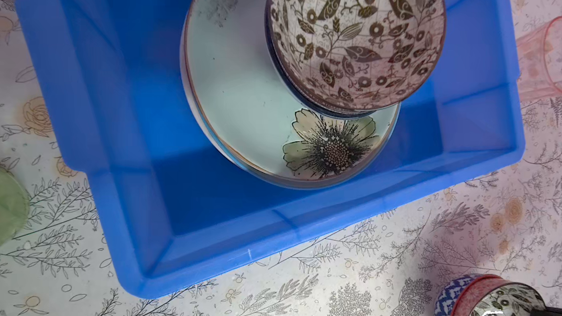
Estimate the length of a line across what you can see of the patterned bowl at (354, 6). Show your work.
Actual size ≈ 11.7 cm
Edge pixels: (266, 23), (445, 23)
Size in pixels = 445 − 266 = 179 px
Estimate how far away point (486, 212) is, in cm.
40.0
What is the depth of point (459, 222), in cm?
38.0
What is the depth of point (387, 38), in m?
0.21
